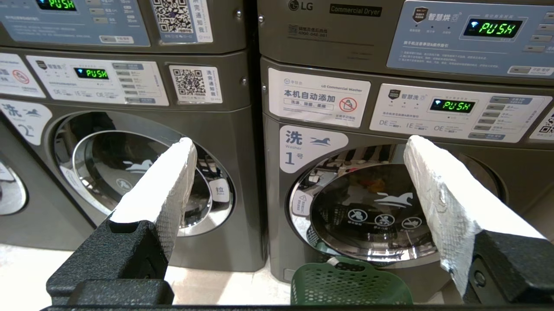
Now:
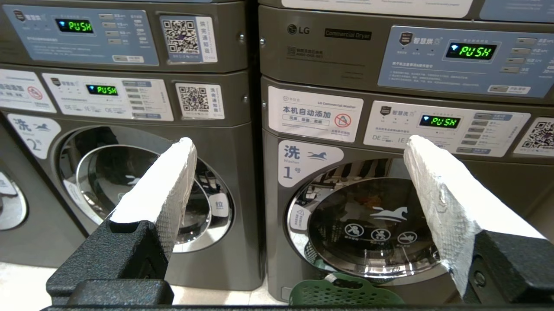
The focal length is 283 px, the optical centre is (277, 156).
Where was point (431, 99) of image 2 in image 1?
[444, 82]
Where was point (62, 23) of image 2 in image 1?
[42, 0]
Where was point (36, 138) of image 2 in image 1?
[27, 124]
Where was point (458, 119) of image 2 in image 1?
[472, 103]
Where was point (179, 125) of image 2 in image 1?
[175, 110]
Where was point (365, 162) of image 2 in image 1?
[370, 147]
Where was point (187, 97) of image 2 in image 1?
[182, 80]
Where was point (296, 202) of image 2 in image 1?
[298, 187]
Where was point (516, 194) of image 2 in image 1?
[528, 180]
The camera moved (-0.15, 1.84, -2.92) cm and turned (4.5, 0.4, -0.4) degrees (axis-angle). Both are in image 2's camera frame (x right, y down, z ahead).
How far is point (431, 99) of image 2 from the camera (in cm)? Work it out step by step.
In image 1: (444, 82)
Lens distortion: small
Corrected for the turn = (444, 82) rotated by (-4.5, -0.4, 0.4) degrees = (439, 107)
Shift in x = 439 - 431 = 8 px, too small to triangulate
Depth by eye ≈ 51.8 cm
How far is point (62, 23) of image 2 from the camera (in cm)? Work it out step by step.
In image 1: (42, 0)
Lens distortion: small
Corrected for the turn = (42, 0) rotated by (-4.5, -0.4, 0.4) degrees = (49, 25)
Shift in x = 49 - 62 = -13 px
Pixels from centre = 49 - 277 = -228 px
Depth = (focal length * move right - pixels from centre * move ahead) / shift = (283 * (-0.15) - (-228) * (-2.92)) / (-13) = (-42.45 - 665.76) / (-13) = -708.21 / (-13) = 54.5 cm
